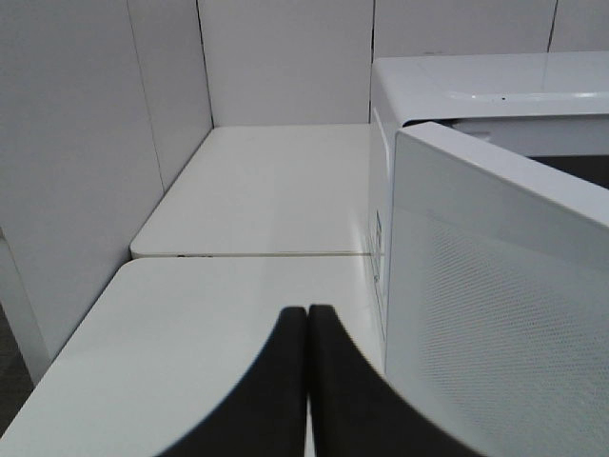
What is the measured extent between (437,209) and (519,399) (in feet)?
0.41

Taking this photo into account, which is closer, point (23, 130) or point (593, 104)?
point (593, 104)

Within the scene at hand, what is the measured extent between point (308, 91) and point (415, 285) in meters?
0.79

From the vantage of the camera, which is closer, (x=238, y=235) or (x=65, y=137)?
(x=65, y=137)

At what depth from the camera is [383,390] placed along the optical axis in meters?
0.08

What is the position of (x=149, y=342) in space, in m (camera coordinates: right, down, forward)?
(-0.168, 0.148, 0.520)

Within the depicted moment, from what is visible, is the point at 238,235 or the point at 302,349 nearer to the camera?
the point at 302,349

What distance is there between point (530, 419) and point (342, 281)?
0.33 metres

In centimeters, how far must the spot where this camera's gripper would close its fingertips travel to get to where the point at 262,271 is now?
50.8

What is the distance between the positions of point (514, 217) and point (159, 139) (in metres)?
0.67

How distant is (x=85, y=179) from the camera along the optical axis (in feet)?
1.88

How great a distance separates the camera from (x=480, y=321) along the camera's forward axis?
300 millimetres

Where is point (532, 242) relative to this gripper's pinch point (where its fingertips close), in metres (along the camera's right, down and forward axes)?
(0.119, -0.014, 0.125)

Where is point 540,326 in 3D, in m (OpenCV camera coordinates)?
(0.127, 0.063, 0.254)

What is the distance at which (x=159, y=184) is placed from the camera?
806 mm

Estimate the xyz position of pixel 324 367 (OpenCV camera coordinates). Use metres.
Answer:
(0.004, 0.030, 0.088)

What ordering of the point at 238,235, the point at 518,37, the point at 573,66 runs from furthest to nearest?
the point at 518,37 → the point at 238,235 → the point at 573,66

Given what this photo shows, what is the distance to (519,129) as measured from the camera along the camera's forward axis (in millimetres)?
350

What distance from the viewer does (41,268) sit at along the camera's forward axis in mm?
485

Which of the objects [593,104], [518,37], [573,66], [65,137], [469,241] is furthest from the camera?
[518,37]

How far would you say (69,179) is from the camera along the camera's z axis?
539 mm

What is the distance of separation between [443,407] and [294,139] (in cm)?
76.3

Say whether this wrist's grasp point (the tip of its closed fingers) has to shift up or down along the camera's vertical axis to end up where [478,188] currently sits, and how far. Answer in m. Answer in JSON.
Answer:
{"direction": "up", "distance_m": 0.043}

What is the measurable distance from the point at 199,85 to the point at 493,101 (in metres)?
0.77

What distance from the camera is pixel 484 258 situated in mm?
282

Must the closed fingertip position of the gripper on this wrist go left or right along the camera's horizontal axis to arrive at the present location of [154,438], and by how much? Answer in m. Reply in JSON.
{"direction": "left", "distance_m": 0.129}

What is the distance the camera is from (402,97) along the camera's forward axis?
391 millimetres
